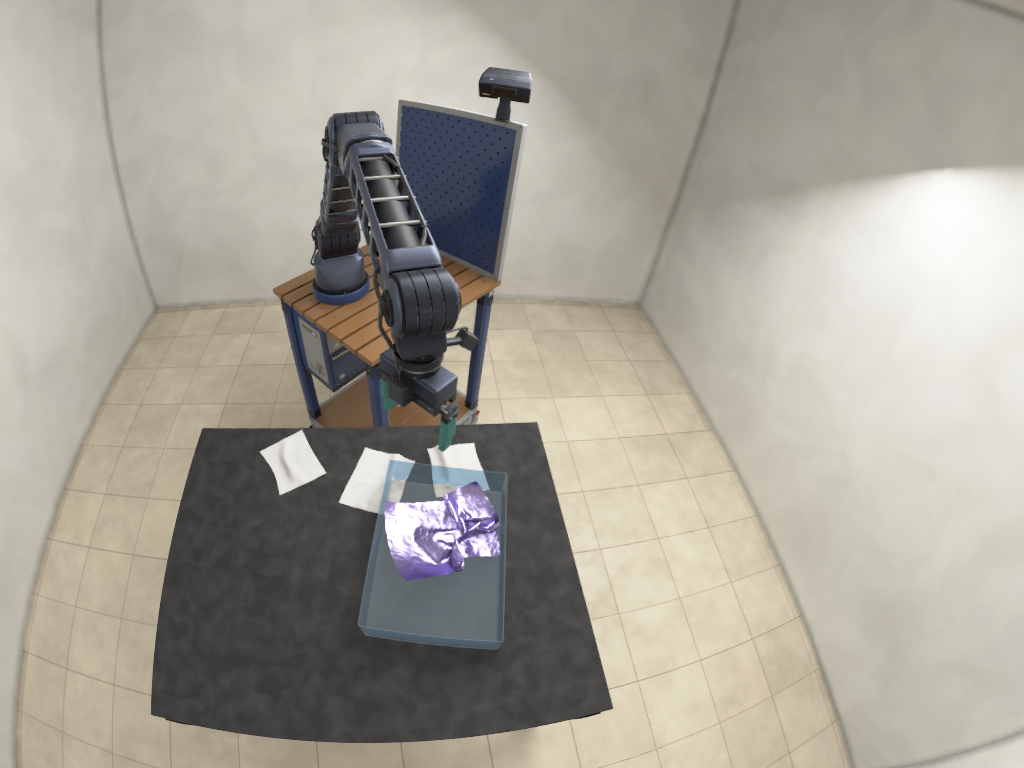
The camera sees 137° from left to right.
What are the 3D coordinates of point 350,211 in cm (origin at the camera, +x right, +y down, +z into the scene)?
(-43.5, -46.5, 103.8)

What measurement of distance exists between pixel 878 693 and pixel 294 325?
282.8 centimetres

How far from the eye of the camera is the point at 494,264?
58.84 inches

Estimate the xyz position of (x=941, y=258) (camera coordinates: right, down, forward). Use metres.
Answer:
(1.526, -0.446, 0.929)

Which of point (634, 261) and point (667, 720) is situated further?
point (634, 261)

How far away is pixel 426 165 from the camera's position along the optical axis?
141.6cm

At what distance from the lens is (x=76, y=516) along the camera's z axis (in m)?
1.254

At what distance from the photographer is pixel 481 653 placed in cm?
76.5

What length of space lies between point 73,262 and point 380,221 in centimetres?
240.5

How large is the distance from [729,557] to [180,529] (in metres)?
2.150

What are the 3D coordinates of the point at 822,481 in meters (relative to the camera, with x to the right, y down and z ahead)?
(1.397, 0.439, 1.547)

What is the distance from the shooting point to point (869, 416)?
4.306 feet

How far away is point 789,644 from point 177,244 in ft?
13.504

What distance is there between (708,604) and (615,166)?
96.62 inches

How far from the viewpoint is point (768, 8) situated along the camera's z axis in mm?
1385

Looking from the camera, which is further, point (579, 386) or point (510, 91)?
point (579, 386)

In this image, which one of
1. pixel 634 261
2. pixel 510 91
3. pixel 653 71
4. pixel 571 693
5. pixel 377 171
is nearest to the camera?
pixel 377 171

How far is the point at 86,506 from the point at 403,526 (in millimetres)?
1908

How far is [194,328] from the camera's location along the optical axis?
7.519ft

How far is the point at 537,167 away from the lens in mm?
2313

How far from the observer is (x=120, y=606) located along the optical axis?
108.2 cm

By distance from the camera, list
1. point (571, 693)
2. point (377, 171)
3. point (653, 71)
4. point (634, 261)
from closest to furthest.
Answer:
point (377, 171), point (571, 693), point (653, 71), point (634, 261)

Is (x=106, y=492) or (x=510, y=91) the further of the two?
(x=106, y=492)
